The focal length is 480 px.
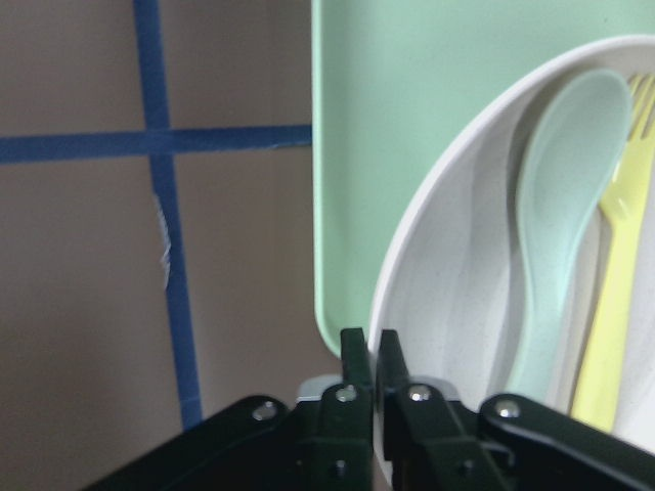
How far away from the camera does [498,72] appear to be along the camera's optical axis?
25.6 cm

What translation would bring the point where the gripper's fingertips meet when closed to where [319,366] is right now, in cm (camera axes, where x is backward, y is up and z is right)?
(-8.9, -2.5, -2.0)

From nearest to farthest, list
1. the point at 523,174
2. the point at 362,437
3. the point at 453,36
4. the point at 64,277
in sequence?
the point at 362,437, the point at 523,174, the point at 64,277, the point at 453,36

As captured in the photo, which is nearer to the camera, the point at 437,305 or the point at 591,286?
the point at 437,305

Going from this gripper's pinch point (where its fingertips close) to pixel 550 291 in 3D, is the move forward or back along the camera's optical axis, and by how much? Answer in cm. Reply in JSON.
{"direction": "forward", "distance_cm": 3.3}

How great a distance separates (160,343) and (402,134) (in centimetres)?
15.4

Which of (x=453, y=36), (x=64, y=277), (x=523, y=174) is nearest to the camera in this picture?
(x=523, y=174)

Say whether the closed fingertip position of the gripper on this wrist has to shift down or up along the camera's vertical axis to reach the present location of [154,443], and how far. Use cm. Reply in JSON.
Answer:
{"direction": "down", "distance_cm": 5.4}

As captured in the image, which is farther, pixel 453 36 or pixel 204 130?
pixel 453 36

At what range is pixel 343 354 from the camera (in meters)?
0.136

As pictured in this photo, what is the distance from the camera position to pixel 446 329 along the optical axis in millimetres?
180

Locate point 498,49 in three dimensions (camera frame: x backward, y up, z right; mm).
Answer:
(-253, 103, 86)

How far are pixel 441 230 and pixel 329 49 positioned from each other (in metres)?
0.110

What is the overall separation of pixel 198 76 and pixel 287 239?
0.269 ft

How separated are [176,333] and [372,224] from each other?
0.108 meters

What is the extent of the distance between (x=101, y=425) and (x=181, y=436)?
0.457 feet

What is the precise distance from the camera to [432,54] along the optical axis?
0.793ft

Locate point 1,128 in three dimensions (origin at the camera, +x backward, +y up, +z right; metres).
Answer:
(-0.177, 0.043, -0.125)

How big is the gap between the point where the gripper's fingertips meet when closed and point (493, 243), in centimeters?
6.4

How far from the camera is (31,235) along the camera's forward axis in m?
0.187

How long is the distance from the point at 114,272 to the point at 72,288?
1.7 cm

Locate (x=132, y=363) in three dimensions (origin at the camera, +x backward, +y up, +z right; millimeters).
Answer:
(-211, -53, -90)

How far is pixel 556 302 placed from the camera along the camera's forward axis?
0.194 m

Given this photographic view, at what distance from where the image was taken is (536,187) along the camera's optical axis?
17.5 centimetres

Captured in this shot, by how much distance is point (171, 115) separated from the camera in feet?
0.656

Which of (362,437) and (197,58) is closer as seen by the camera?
(362,437)

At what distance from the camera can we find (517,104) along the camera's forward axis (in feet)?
0.526
